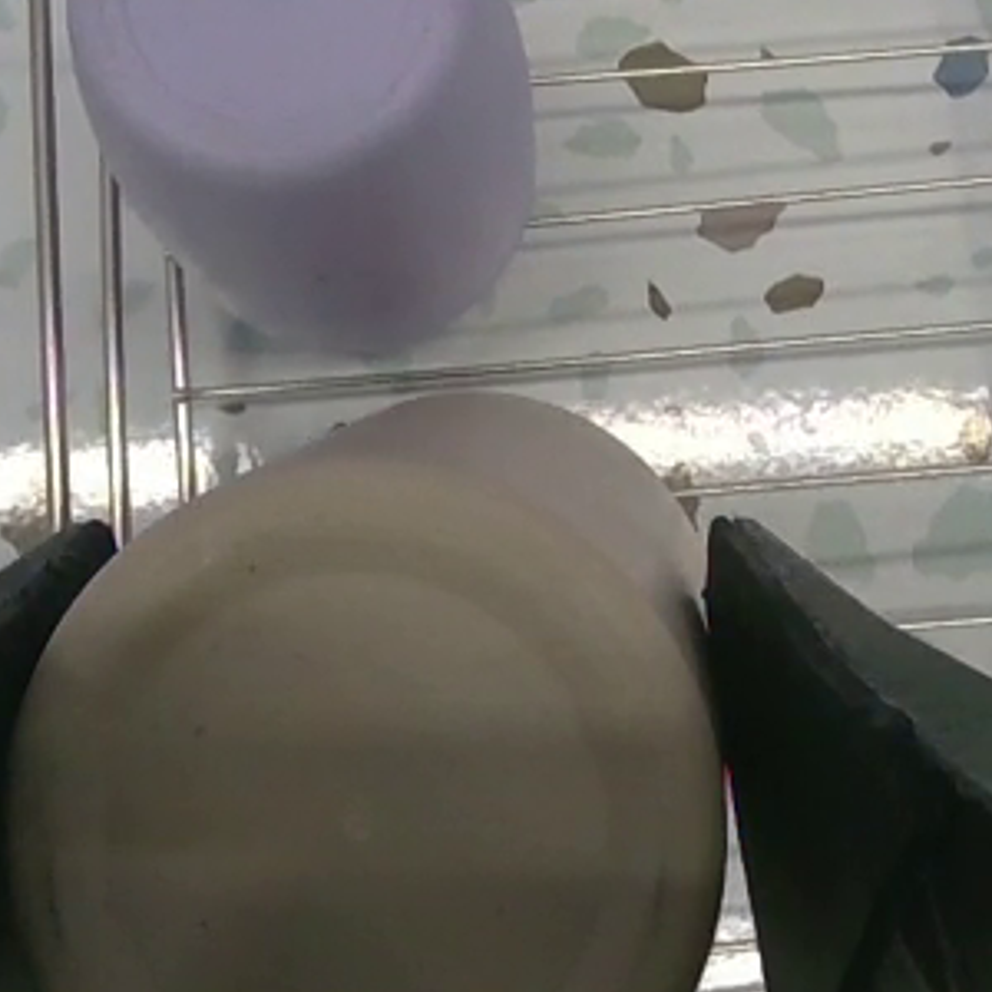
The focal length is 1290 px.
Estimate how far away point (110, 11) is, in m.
0.163
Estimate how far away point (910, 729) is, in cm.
8.6
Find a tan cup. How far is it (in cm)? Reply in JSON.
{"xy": [372, 825], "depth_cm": 10.2}
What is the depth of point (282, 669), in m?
0.104
